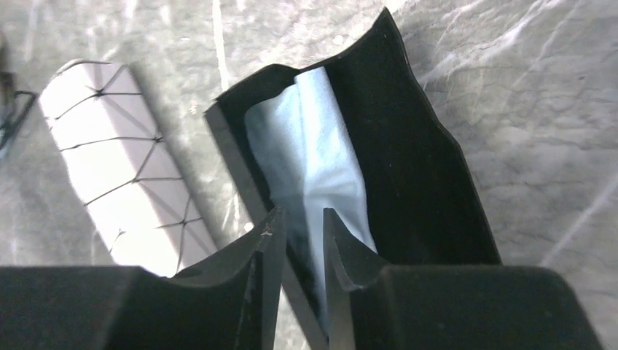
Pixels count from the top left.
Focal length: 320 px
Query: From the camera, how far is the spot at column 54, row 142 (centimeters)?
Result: The spot at column 54, row 142 sits about 26 cm away.
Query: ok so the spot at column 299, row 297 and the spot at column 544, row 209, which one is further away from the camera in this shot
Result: It would be the spot at column 299, row 297.
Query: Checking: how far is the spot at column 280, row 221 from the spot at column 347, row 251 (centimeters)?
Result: roughly 5 cm
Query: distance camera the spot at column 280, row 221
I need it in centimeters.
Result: I'd say 13 cm.
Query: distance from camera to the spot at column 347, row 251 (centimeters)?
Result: 9 cm.
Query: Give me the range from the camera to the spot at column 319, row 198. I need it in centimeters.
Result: Estimated at 16 cm.
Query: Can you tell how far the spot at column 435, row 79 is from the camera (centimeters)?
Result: It's about 14 cm away.
